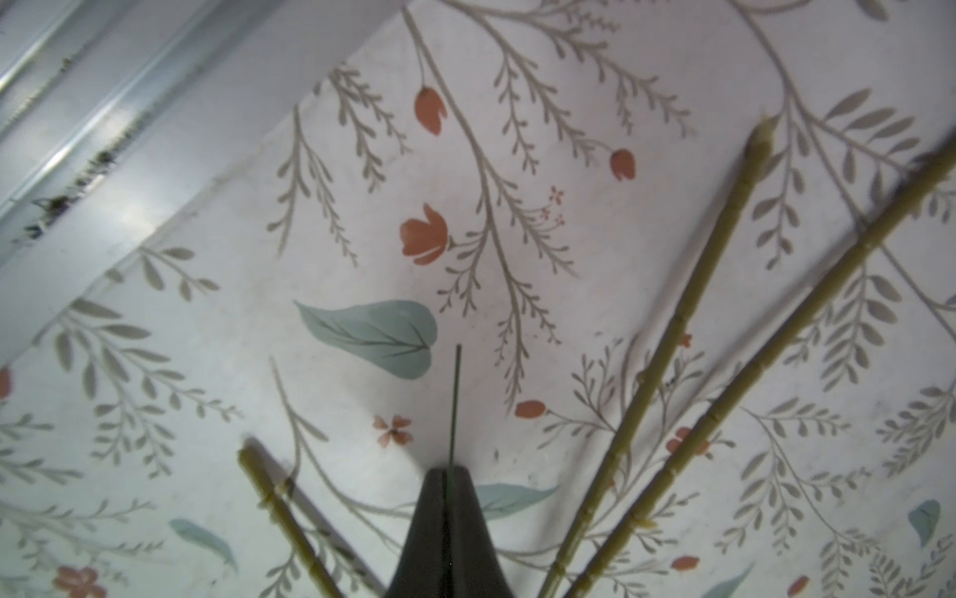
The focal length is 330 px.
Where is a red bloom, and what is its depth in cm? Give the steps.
Position in the image: (423, 235)
Edge pixels: (406, 255), (443, 218)
Size in pixels = √((443 - 406)² + (255 - 218)²) = 52 px
Physical size ≈ 1.2 cm
Distance from the camera = focal length · physical size / size in pixels = 330 · 1.2 / 52 = 7.6 cm
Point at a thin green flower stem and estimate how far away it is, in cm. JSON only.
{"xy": [804, 314], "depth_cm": 8.8}
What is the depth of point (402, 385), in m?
0.086
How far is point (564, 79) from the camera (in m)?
0.070
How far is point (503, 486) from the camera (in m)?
0.096
